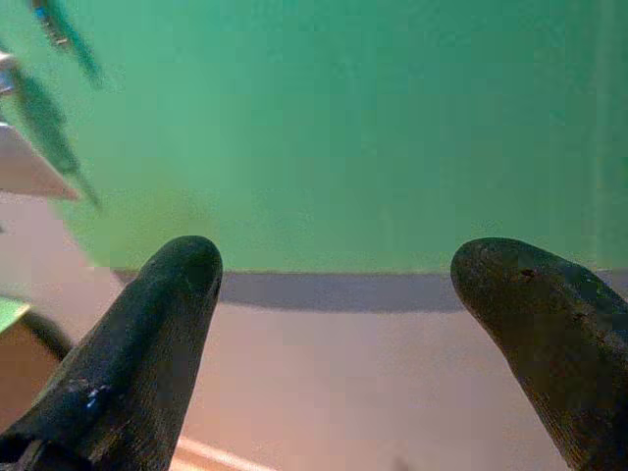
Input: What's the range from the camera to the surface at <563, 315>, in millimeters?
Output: Approx. 69 millimeters.
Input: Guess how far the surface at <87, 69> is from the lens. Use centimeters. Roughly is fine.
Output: Approx. 31 centimeters.
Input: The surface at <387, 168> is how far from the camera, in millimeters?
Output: Approx. 243 millimeters.
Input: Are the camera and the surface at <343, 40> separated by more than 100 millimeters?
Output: Yes.
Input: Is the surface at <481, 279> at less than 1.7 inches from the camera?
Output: No.
